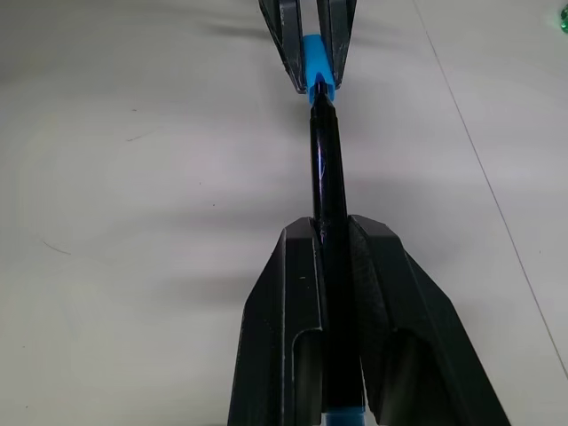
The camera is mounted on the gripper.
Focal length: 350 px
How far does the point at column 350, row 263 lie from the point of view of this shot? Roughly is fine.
85 mm
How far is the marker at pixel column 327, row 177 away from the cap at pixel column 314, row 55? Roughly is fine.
58 mm
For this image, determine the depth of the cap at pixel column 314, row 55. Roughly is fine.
131 mm
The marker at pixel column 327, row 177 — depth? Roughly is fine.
101 mm
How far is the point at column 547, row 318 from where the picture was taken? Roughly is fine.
236 mm
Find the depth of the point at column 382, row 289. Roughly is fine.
63 mm
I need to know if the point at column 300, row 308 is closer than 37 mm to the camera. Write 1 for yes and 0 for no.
0
